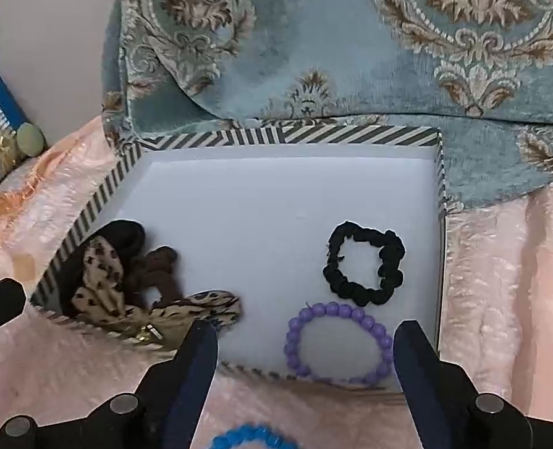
- How much distance separates the camera from the spot at pixel 387,130? (in inches) Just the number.
= 12.5
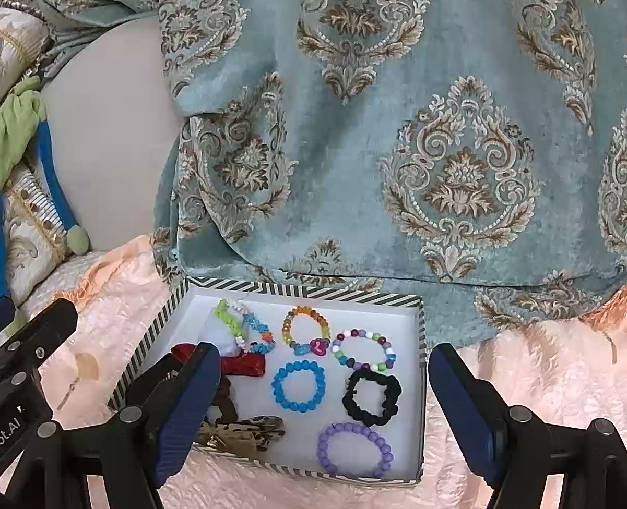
- How much distance separates the camera from the spot at pixel 196,27? (in inches) Just the number.
= 14.6
